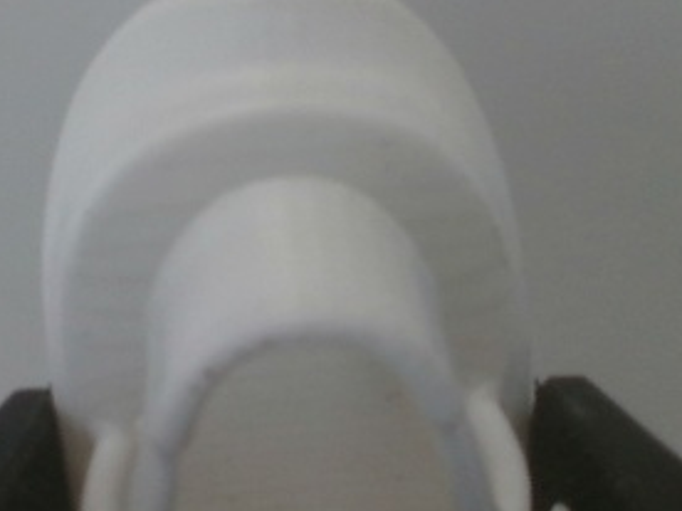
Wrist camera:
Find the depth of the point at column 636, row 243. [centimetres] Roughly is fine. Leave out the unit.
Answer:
19
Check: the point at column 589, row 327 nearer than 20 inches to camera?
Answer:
Yes
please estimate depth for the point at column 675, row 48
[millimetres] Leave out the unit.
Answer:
177
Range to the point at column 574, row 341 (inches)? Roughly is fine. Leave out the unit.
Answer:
8
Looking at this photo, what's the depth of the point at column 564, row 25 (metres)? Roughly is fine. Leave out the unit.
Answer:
0.17
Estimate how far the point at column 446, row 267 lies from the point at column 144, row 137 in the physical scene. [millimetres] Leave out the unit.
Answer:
70
